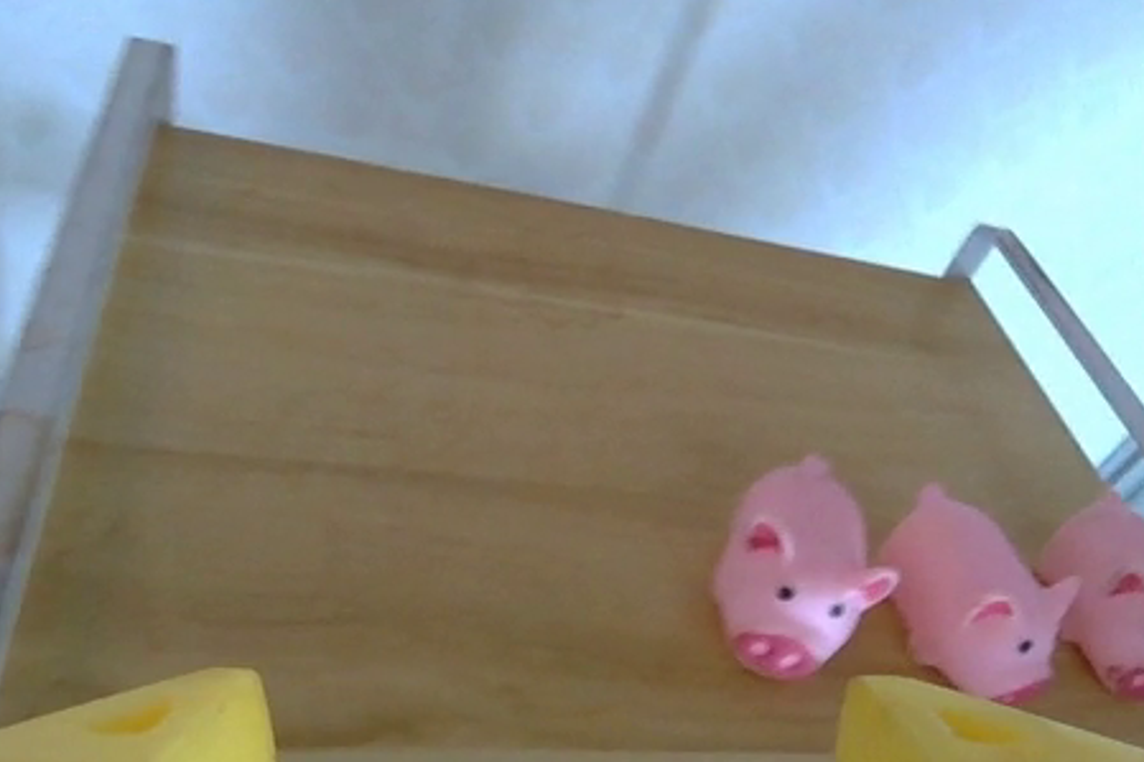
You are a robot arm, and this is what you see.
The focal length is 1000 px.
Which direction, left or right, would you tug the pink pig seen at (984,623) to get it nearer the middle of the image?
Answer:
left
A horizontal scan of the image sees the pink pig before the pink toy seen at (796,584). At which edge, right or left, does the scan finish?
Answer:
left
Mirror this picture across its vertical midline: is the pink toy now left or right of centre?
Answer:
left
